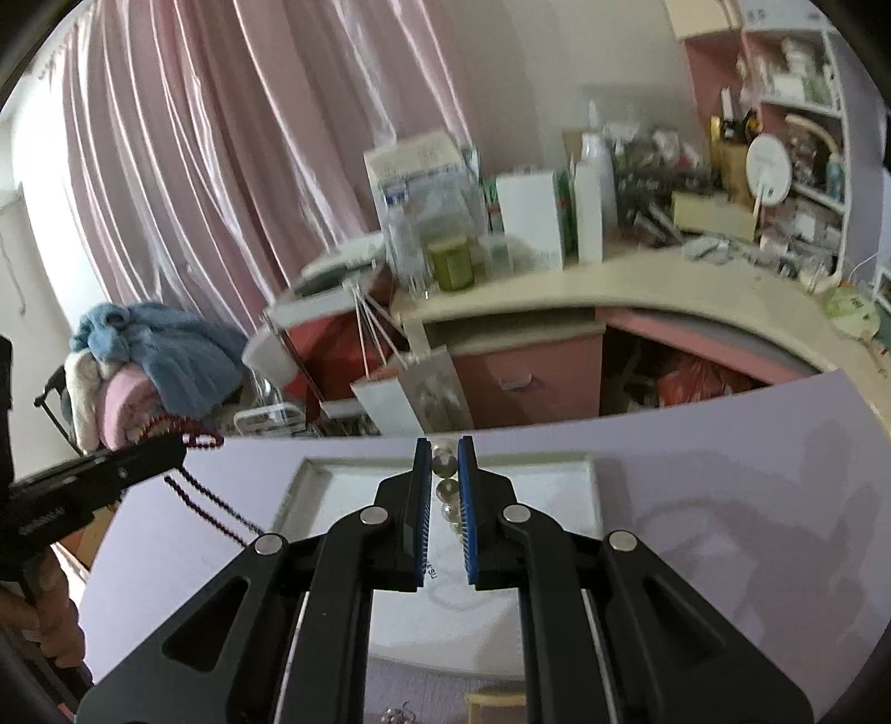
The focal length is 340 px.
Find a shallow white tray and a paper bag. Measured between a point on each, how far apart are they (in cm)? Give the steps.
Shallow white tray: at (446, 627), depth ≈ 20.2 cm
Paper bag: at (416, 398), depth ≈ 62.9 cm
Offset in the image plane ≈ 14.3 cm
Depth offset = 62.9 - 20.2 = 42.7 cm
Distance = √(offset in the image plane² + depth offset²) = √(14.3² + 42.7²) = 45.0 cm
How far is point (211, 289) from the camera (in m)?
0.969
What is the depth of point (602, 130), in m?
0.633
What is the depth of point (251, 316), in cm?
101.7
